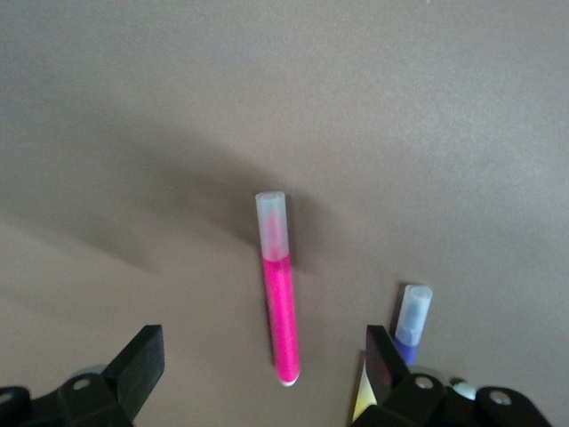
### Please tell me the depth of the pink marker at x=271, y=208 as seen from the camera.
About 182 mm.

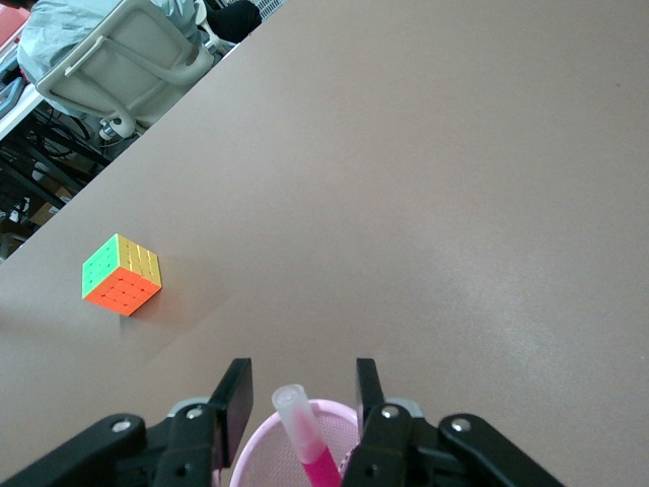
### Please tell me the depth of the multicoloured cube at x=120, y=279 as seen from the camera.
About 432 mm.

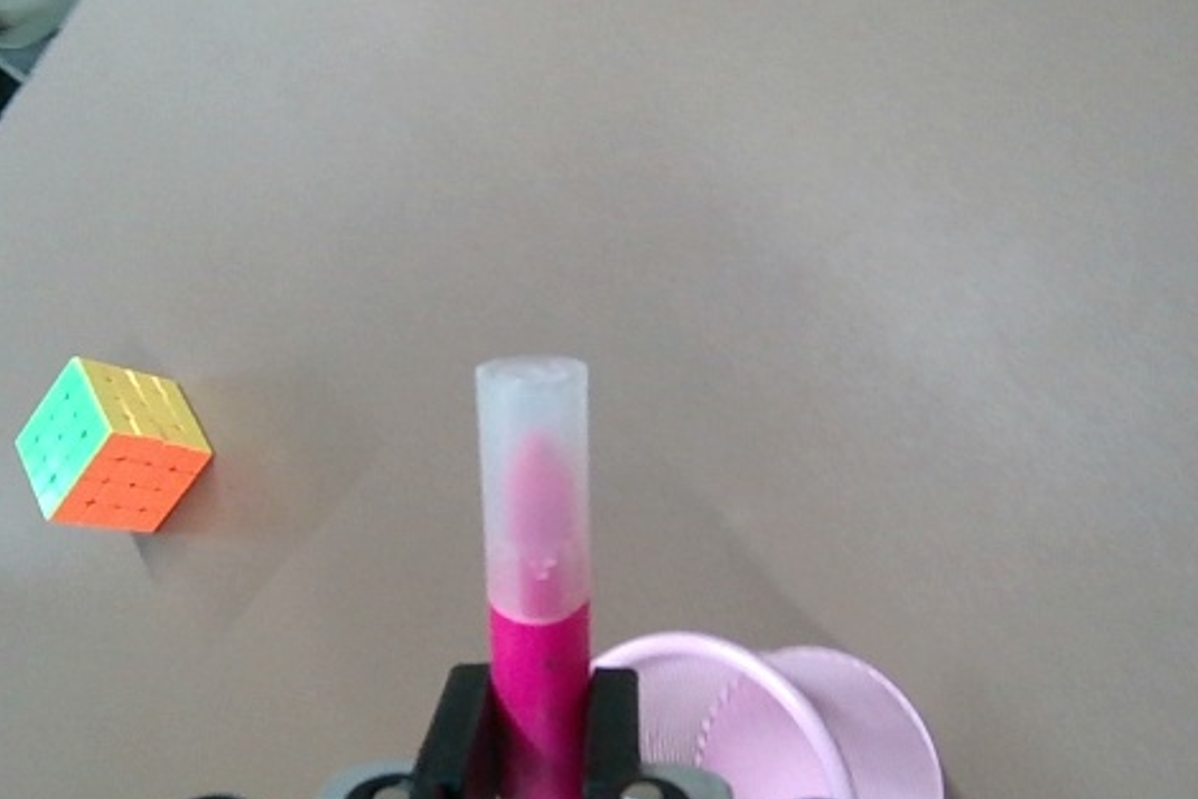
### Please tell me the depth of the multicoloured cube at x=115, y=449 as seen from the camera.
About 468 mm.

